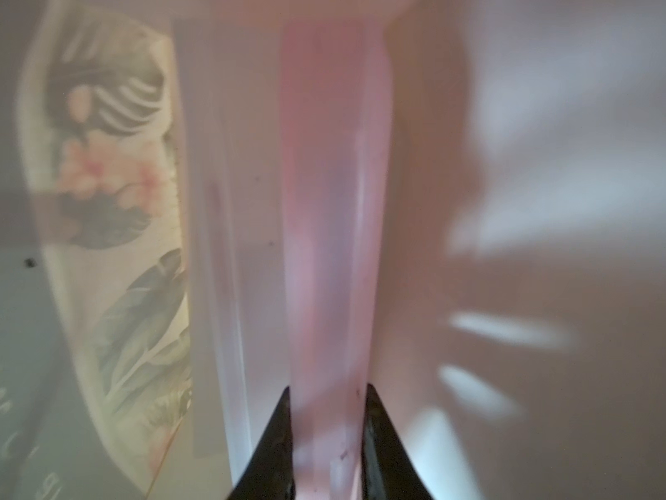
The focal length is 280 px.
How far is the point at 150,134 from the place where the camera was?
15.7 centimetres

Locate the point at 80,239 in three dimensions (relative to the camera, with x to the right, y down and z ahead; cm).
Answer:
(-13.2, -0.5, 14.2)

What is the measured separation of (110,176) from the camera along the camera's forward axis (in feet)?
0.479

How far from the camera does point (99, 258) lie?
0.153 metres

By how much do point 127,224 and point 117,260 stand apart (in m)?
0.021

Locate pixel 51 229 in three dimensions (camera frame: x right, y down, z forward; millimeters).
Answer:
(-134, -9, 129)

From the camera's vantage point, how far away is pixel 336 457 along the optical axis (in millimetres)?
88

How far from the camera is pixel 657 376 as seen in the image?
6.1 cm

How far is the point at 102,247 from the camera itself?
0.153 meters

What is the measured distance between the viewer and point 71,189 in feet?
0.433

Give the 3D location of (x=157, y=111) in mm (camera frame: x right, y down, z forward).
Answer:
(-100, -74, 156)

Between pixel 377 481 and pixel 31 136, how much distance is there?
17.5 cm

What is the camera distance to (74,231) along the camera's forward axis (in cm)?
13.7

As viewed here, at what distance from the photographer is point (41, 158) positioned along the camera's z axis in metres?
0.119
